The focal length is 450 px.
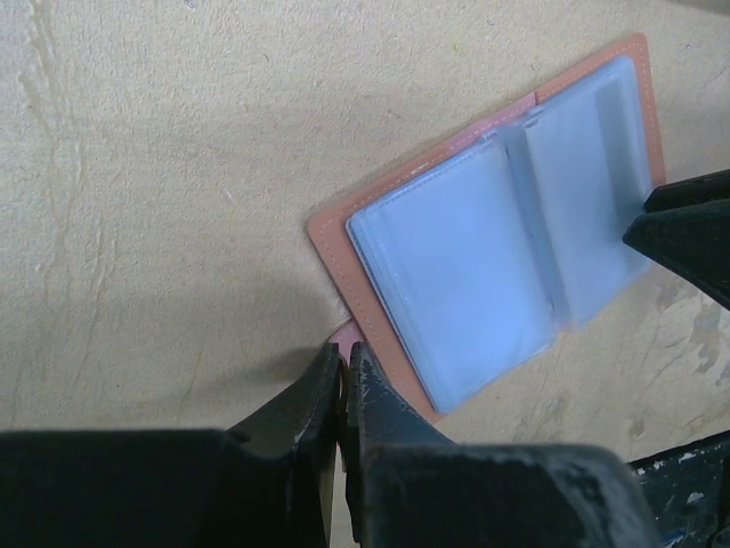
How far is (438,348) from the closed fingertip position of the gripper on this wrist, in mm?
44

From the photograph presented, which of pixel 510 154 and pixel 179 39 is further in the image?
pixel 510 154

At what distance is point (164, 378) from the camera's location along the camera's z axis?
14.4 cm

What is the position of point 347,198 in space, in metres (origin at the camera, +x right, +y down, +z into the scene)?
(-0.008, -0.027, 0.153)

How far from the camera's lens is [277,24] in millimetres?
131

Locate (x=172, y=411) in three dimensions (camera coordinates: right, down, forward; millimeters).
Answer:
(-66, 45, 148)

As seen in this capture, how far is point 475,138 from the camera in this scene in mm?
163

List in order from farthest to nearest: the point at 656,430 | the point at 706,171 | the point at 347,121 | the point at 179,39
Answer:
the point at 656,430
the point at 706,171
the point at 347,121
the point at 179,39

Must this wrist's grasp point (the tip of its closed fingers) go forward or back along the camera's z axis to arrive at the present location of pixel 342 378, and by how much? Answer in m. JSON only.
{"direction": "back", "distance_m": 0.031}

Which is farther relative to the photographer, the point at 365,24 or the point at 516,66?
the point at 516,66

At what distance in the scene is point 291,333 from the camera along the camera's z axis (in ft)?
0.517

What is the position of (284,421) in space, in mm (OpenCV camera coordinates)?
(-16, 26, 81)

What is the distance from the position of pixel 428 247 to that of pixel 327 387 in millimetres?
77

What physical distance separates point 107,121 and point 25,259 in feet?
0.145

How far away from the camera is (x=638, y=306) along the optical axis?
0.754 ft

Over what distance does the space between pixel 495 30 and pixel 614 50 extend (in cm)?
6.1

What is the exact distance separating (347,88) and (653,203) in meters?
0.143

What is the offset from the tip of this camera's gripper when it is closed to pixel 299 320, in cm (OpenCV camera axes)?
(-1.7, -1.0, 0.9)

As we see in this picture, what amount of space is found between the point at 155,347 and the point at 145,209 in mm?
44

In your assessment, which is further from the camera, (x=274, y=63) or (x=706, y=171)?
(x=706, y=171)

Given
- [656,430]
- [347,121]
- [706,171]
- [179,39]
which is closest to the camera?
[179,39]

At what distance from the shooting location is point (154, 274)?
0.442ft

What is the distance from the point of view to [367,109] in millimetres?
148

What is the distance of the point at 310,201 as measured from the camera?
5.84 inches

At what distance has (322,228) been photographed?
15.2 cm

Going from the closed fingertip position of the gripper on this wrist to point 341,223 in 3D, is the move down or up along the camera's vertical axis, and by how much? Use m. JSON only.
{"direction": "up", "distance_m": 0.044}

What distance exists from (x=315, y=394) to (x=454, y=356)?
0.311 ft
